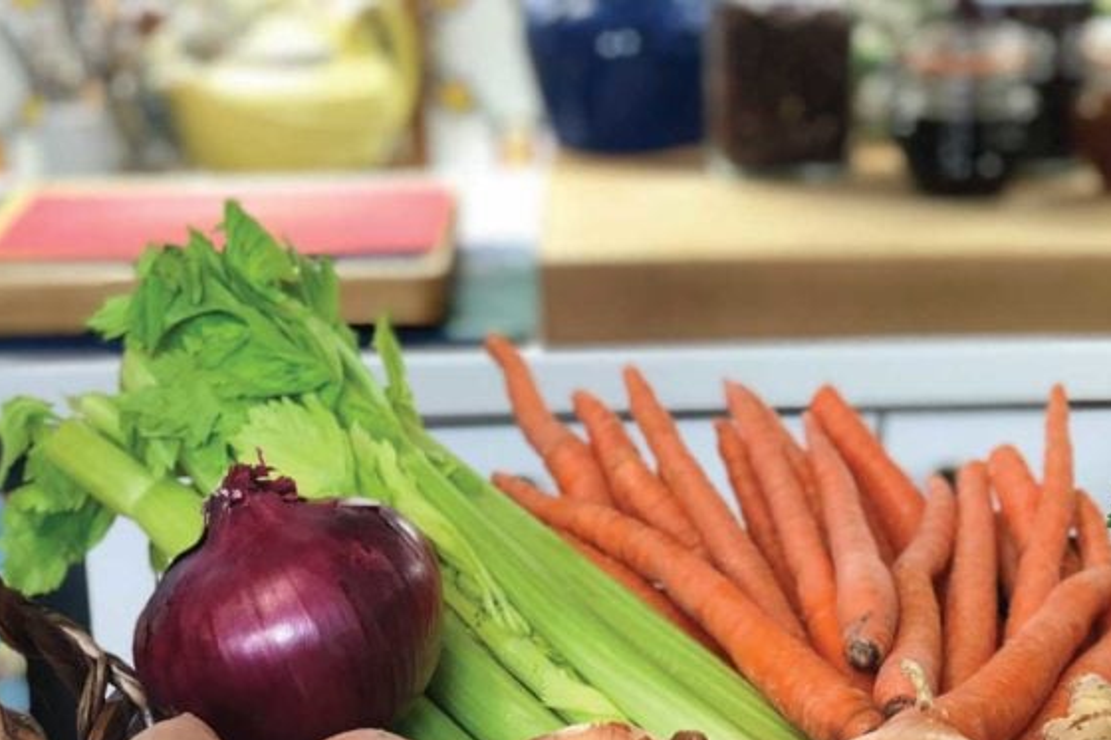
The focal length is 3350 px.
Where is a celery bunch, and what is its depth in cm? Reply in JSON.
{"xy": [373, 443], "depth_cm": 124.0}
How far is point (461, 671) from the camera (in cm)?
117.9
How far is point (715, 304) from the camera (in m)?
1.944
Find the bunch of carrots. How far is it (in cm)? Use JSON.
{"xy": [854, 564], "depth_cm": 133.2}
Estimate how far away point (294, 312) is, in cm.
124.8
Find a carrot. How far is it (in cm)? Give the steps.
Location: (725, 621)
Edge pixels: (534, 489), (871, 729)
Size in pixels = sqrt((871 - 534)**2 + (729 - 489)**2) = 414 px
Actual size ~ 15.9 cm
Depth = focal length * actual size / size in pixels = 3350 * 15.9 / 414 = 128.7 cm
